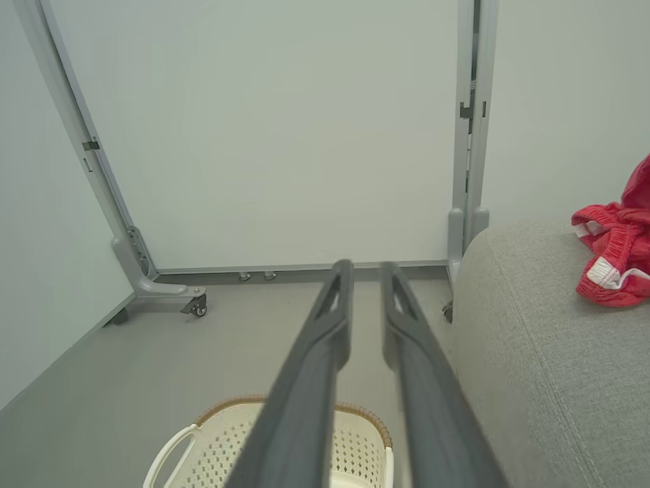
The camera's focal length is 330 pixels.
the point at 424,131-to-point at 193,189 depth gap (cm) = 18.7
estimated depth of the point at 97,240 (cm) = 90.1
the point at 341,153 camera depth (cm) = 85.3
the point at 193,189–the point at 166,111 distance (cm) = 21.2
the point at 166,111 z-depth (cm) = 88.6
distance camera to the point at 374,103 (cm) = 78.5
